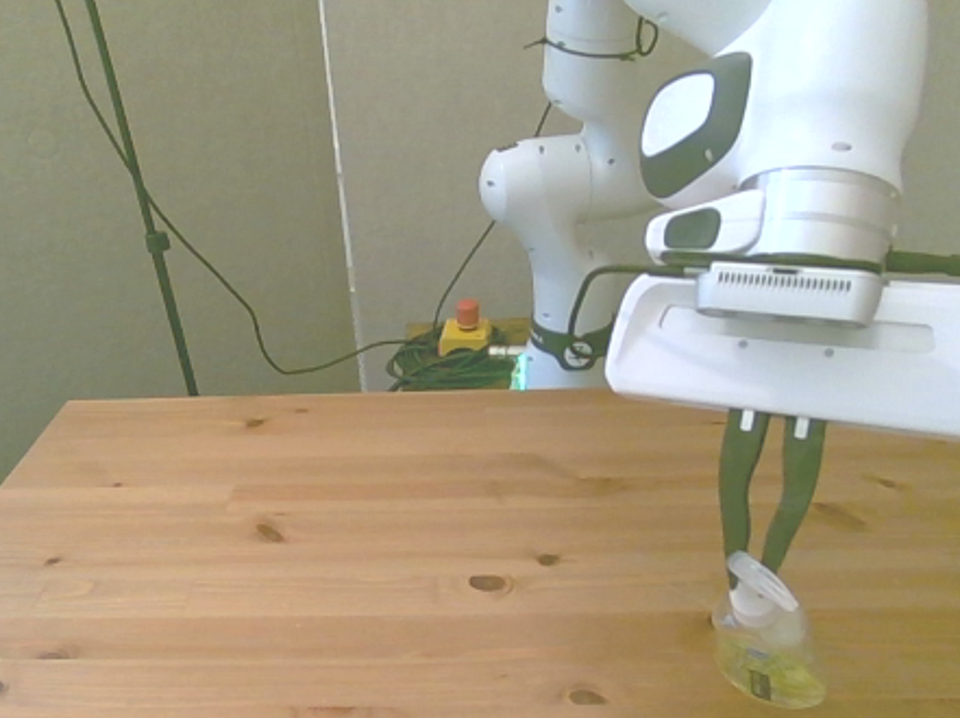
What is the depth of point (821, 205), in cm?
43.8
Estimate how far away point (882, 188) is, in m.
0.440
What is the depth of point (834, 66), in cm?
44.0
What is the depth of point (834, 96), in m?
0.441
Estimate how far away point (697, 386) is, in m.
0.484
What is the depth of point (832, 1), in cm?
44.5
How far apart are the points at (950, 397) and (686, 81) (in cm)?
23.9
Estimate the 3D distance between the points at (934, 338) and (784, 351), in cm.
7.1
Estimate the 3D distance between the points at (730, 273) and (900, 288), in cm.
8.5
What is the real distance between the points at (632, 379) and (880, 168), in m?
0.166
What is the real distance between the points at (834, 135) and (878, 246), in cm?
6.2
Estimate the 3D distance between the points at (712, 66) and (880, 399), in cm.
21.6
